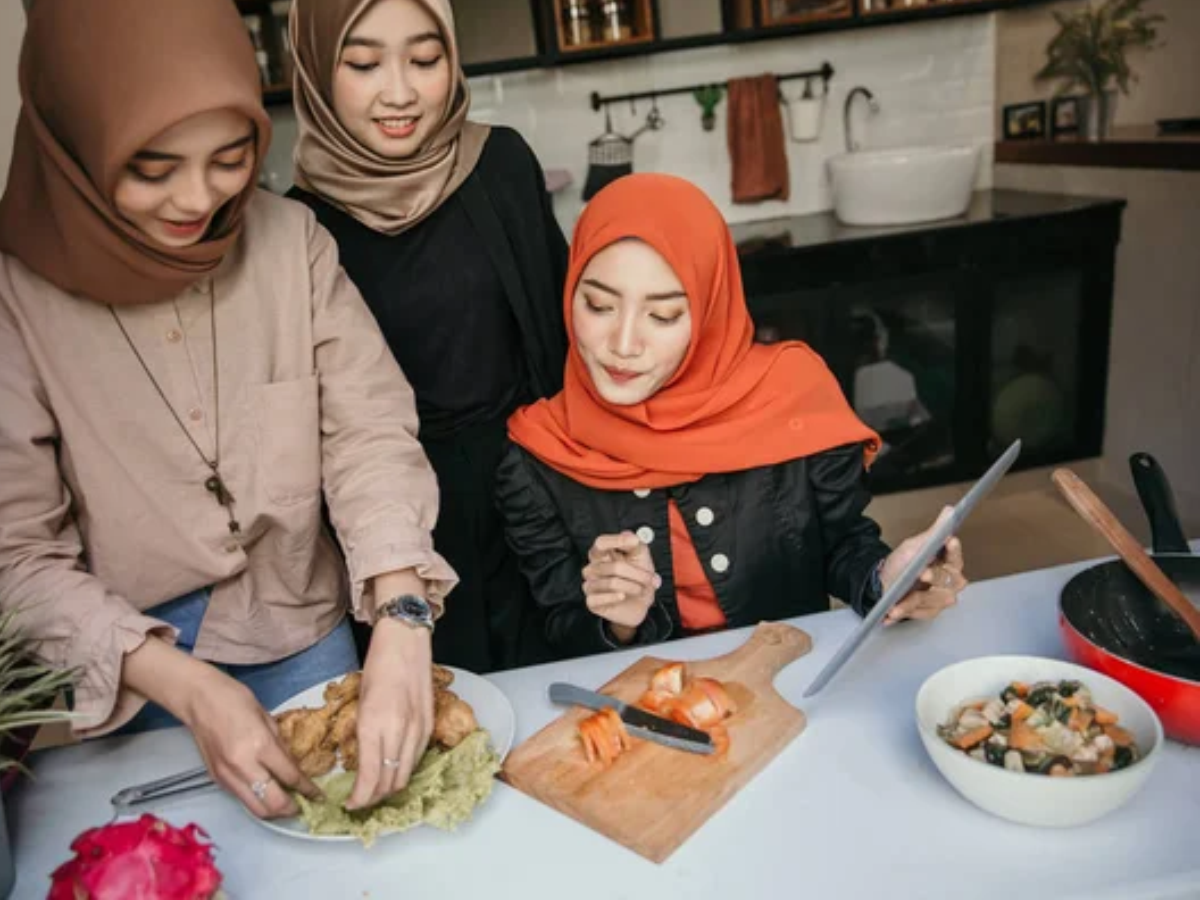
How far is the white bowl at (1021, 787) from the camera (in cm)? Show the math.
Edges: (918, 737), (1164, 737)
True size ≈ 21.1 cm
Apparent size = 1164 - 918 = 246 px
Focal length ≈ 990 px
Depth = focal length × true size / apparent size = 990 × 21.1 / 246 = 84.9 cm
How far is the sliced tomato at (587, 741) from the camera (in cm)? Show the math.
Edges: (584, 720), (591, 762)
True size ≈ 4.3 cm
Apparent size = √((591 - 584)² + (762 - 720)²) = 43 px
Depth = focal length × true size / apparent size = 990 × 4.3 / 43 = 99.0 cm
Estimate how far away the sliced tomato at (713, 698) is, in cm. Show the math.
Edges: (705, 677), (718, 722)
True size ≈ 4.8 cm
Apparent size = √((718 - 705)² + (722 - 677)²) = 47 px
Depth = focal length × true size / apparent size = 990 × 4.8 / 47 = 101.1 cm
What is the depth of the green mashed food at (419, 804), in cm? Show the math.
Edges: (297, 819), (499, 759)
True size ≈ 19.9 cm
Apparent size = √((499 - 297)² + (819 - 759)²) = 211 px
Depth = focal length × true size / apparent size = 990 × 19.9 / 211 = 93.4 cm
